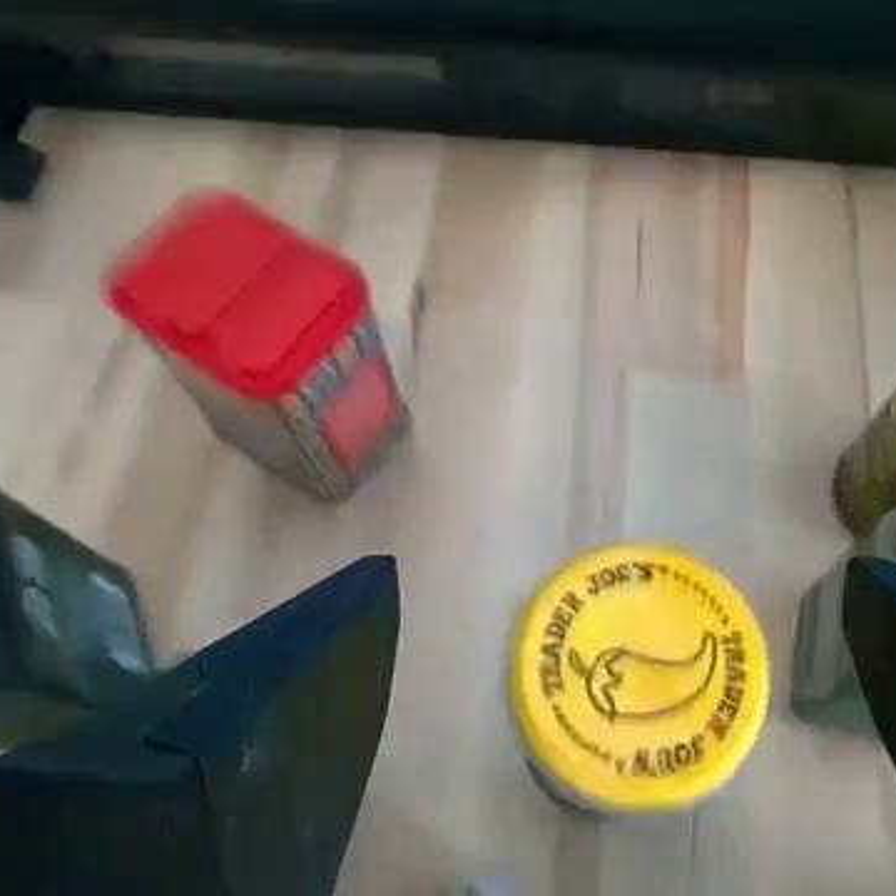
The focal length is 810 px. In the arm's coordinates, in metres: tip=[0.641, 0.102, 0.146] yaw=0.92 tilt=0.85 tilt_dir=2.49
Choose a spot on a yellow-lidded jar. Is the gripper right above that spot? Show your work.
Yellow-lidded jar: at (638, 673)
Where the gripper would land: (607, 655)
Error right in the picture ≈ 0.006 m
Error up in the picture ≈ -0.003 m
Picture right, in the arm's axes = (cos(yaw), sin(yaw)) = (cos(0.92), sin(0.92)) = (0.606, 0.796)
Picture up, in the arm's axes = (-sin(yaw), cos(yaw)) = (-0.796, 0.606)
Move = error right × picture right + error up × picture up = 0.006 × (0.606, 0.796) + (-0.003) × (-0.796, 0.606) = (0.006, 0.003) m
Goal = tip + move = (0.641, 0.102) + (0.006, 0.003) = (0.647, 0.105) m
Distance to move = √(0.006² + 0.003²) = 0.007 m
Lined up (within 0.02 m)? 0.007 < 0.02, so yes
